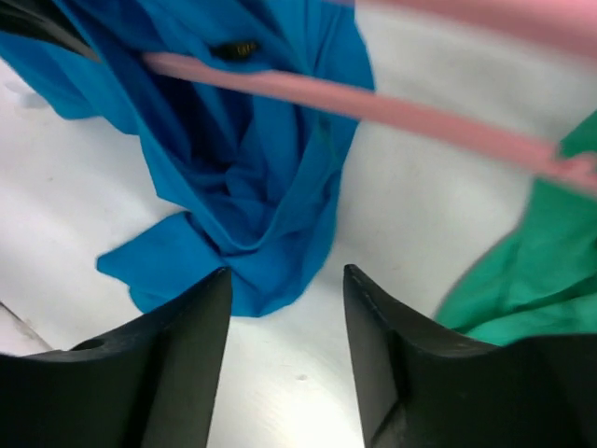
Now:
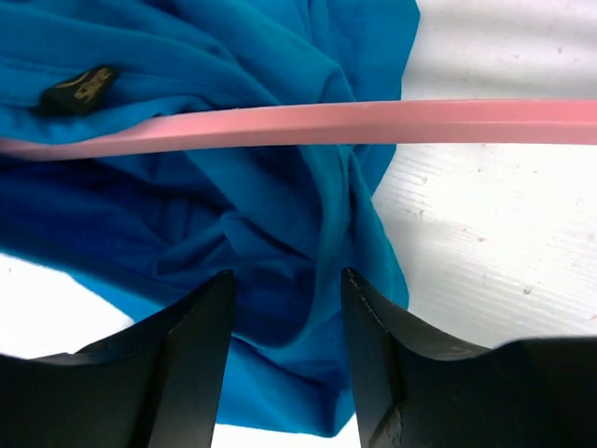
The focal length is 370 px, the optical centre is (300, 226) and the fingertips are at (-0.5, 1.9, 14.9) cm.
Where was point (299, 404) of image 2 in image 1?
[245, 298]
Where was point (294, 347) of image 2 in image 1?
[243, 260]
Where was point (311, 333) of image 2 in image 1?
[258, 254]
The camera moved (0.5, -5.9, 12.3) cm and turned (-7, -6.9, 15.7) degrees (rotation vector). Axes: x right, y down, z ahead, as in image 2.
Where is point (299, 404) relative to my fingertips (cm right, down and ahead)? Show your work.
In image 1: (245, 298)
Lens distortion: small
Corrected for the turn = (245, 298) rotated by (7, 6.9, -15.7) degrees = (305, 258)
Shift in y = 258 - 404 = -146 px
Pixels from centre = 258 - 226 = 32 px
Depth = (focal length * move down - pixels from centre * move ahead) / shift = (370 * (-5.9) - 32 * 12.3) / (-146) = (-2183 - 393.6) / (-146) = -2576.6 / (-146) = 17.6 cm
Right of the camera = (x - centre x) * depth / focal length = (299 - 300) * 17.6 / 370 = 0.0 cm
Down from the camera = (y - centre y) * depth / focal length = (404 - 226) * 17.6 / 370 = 8.5 cm
Offset = (right, down, depth) - fingertips = (0.0, 8.5, 17.6) - (-0.5, 1.9, 14.9) = (0.5, 6.6, 2.7) cm
Would the fingertips close on that exact spot? no
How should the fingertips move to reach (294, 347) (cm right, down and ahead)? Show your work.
In image 1: (243, 260)
Lens distortion: small
Corrected for the turn = (243, 260) rotated by (7, 6.9, -15.7) degrees = (293, 223)
Shift in y = 223 - 347 = -124 px
Pixels from centre = 223 - 226 = -3 px
Depth = (focal length * move down - pixels from centre * move ahead) / shift = (370 * (-5.9) - (-3) * 12.3) / (-124) = (-2183 - (-36.9)) / (-124) = -2146.1 / (-124) = 17.3 cm
Right of the camera = (x - centre x) * depth / focal length = (294 - 300) * 17.3 / 370 = -0.3 cm
Down from the camera = (y - centre y) * depth / focal length = (347 - 226) * 17.3 / 370 = 5.7 cm
Offset = (right, down, depth) - fingertips = (-0.3, 5.7, 17.3) - (-0.5, 1.9, 14.9) = (0.2, 3.8, 2.4) cm
Would the fingertips close on that exact spot? no
